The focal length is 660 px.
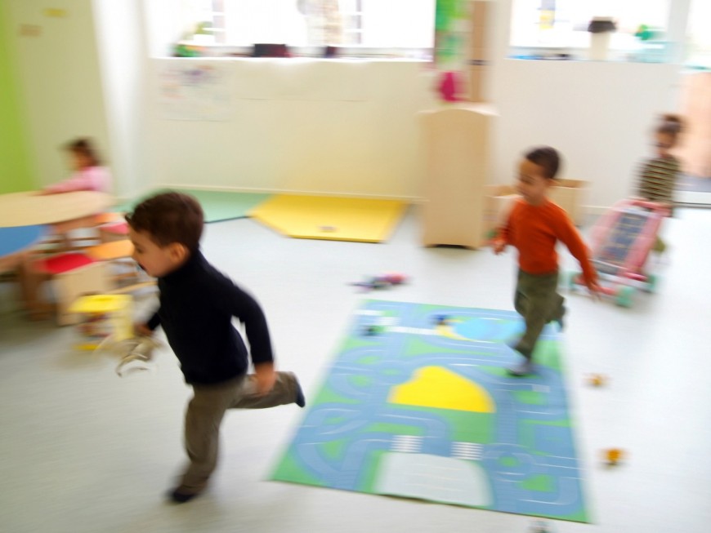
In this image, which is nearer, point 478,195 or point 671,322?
point 671,322

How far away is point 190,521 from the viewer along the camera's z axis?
1.83m

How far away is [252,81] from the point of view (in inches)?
188

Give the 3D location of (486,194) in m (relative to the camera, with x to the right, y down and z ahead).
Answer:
(0.79, -0.43, 3.96)

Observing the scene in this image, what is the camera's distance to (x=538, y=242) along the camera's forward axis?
2365 millimetres

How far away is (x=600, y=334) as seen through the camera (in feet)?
9.38

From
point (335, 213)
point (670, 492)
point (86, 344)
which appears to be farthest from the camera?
point (335, 213)

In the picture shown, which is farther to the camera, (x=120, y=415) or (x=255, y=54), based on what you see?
(x=255, y=54)

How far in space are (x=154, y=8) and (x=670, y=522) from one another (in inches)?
184

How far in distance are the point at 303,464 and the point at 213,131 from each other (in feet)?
11.4

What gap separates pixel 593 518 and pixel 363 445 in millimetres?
711

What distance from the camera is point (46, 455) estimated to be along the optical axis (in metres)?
2.12

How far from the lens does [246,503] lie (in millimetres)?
1895

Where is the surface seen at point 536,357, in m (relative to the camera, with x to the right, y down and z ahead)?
(0.73, 0.37, 2.65)

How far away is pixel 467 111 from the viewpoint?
3588 millimetres

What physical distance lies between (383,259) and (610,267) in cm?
120

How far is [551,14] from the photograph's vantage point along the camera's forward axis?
4.41 m

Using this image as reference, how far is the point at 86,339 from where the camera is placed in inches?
113

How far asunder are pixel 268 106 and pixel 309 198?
29.0 inches

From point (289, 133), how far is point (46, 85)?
1.77 m

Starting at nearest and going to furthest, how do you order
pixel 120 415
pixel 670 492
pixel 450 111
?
1. pixel 670 492
2. pixel 120 415
3. pixel 450 111

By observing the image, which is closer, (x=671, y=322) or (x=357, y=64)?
(x=671, y=322)

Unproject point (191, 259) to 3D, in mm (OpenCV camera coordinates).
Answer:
(-424, -19, 1696)
